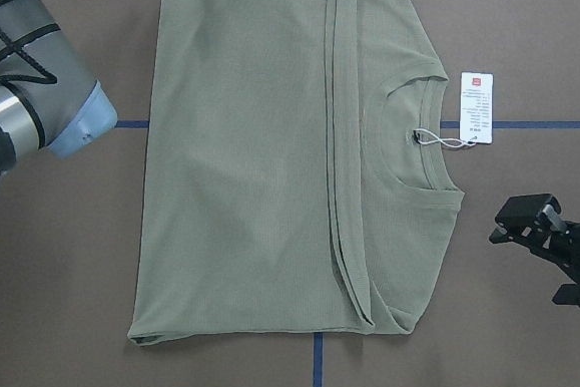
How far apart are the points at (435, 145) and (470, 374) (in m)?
0.29
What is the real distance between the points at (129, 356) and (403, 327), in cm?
31.2
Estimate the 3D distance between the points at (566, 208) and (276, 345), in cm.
38.9
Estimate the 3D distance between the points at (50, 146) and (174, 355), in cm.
27.2
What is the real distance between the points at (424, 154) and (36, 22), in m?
0.46
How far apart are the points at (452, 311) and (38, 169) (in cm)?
53.3
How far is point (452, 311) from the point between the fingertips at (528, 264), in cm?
14.9
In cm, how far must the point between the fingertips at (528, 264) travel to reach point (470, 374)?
16.6
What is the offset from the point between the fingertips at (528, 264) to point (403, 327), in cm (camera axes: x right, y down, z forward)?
-11.5, 8.0, 10.1
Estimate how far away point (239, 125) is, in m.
0.89
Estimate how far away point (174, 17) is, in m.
0.94
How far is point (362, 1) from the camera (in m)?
0.96
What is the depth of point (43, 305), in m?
0.82
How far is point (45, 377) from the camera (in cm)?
78.5
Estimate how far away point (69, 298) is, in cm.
81.8
